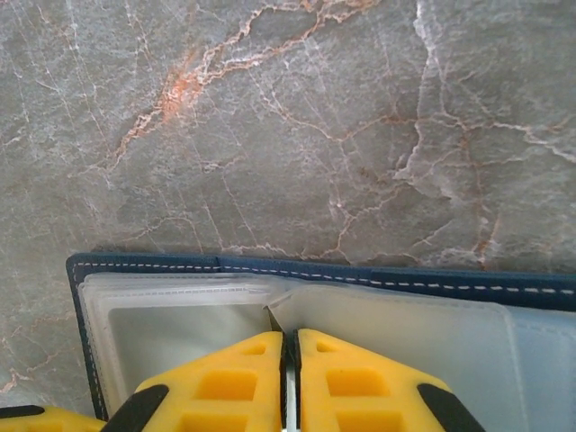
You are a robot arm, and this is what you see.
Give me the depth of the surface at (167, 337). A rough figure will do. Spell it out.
eleven centimetres
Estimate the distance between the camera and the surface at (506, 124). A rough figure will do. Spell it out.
seven centimetres
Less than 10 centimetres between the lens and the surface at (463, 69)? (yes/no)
yes
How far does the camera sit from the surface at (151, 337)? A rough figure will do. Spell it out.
eleven centimetres
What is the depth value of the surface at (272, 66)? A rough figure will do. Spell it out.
eight centimetres
